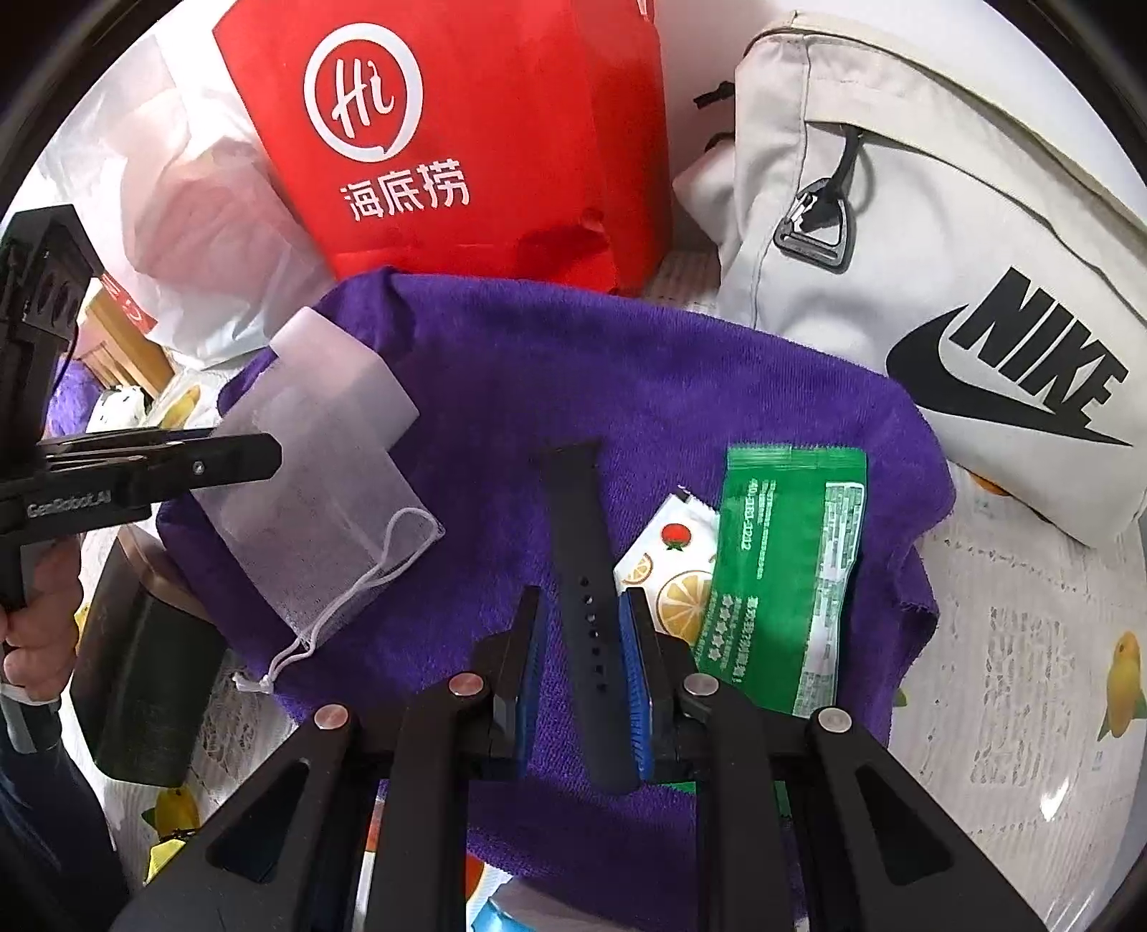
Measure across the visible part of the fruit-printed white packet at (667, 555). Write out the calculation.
True span: about 3.2 cm
Edges: (640, 534), (709, 587)
Span in the image = sqrt((709 - 640)^2 + (587 - 534)^2) = 87 px
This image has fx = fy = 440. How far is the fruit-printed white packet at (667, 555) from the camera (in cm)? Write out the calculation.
Depth = focal length * true span / span in the image = 440 * 3.2 / 87 = 16.2 cm
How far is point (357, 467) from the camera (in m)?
0.155
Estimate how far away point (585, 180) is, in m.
0.156
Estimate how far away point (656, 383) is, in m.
0.193
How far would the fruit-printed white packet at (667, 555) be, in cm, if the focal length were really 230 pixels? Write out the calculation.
Depth = focal length * true span / span in the image = 230 * 3.2 / 87 = 8.5 cm
